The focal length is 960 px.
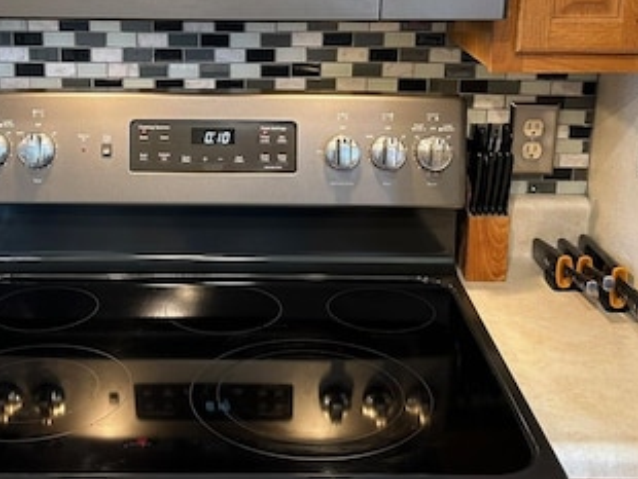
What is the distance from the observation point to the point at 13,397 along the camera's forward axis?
129 centimetres

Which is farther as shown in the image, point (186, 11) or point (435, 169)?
point (435, 169)

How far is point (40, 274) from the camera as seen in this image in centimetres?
161

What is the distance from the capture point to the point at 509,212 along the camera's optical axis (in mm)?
1646

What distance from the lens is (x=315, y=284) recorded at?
1630mm

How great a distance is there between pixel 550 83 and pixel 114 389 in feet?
2.89

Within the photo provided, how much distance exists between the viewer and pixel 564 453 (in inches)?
46.9

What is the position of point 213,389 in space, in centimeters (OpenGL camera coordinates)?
(-14, -20, -131)

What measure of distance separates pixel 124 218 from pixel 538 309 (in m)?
0.69

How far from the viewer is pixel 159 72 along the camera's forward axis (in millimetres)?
1577

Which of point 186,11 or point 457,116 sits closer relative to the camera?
point 186,11

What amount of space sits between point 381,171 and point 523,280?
0.31m

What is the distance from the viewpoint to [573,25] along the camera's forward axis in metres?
1.29

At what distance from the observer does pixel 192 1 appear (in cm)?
122

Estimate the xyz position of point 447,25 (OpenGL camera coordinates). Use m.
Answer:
(0.21, 0.36, -1.59)

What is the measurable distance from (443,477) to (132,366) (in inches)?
19.1

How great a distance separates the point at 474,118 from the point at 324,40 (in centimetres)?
29

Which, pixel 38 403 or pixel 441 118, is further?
pixel 441 118

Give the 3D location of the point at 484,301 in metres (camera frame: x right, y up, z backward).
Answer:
(0.26, -0.10, -1.58)

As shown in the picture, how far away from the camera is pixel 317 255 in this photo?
1659mm

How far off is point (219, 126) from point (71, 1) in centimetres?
40
